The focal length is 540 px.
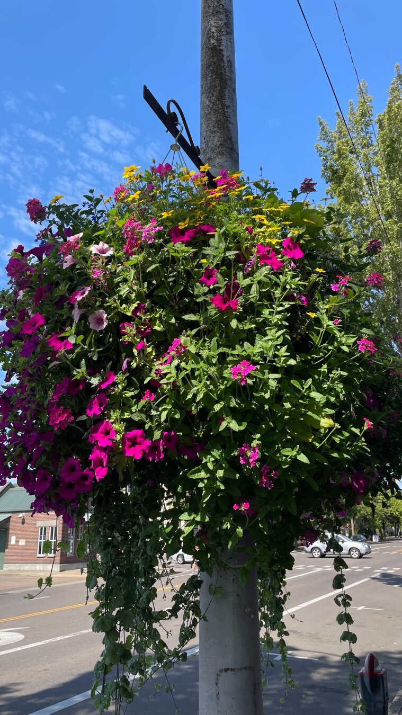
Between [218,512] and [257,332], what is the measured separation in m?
0.55

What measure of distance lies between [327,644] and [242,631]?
333 inches

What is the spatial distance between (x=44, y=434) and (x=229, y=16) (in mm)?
2191

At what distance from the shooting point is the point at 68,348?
5.62 feet

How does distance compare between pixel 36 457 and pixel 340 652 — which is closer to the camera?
pixel 36 457

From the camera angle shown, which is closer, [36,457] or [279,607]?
[36,457]

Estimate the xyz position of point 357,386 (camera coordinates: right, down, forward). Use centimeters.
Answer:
(49, 9, 172)

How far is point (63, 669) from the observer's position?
7.78m

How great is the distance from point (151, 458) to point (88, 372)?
1.24 feet

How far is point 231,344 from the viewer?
1.62 metres

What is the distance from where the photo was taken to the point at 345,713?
6.02 metres

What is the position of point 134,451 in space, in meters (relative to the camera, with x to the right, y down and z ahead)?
(-0.19, 0.27, 1.56)

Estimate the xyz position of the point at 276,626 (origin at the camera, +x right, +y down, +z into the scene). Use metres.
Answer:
(0.36, 1.30, 2.63)

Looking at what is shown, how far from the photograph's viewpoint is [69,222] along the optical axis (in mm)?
2096

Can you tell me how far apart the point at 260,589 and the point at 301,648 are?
23.9ft

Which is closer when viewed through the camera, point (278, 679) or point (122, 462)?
point (122, 462)

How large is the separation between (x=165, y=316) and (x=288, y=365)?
1.38ft

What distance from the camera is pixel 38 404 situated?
181cm

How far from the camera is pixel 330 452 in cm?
155

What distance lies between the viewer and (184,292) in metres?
1.84

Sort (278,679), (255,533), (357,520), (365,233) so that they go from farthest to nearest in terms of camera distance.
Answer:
1. (357,520)
2. (365,233)
3. (278,679)
4. (255,533)

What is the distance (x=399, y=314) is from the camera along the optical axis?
13570 mm

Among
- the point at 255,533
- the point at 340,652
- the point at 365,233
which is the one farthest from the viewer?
the point at 365,233
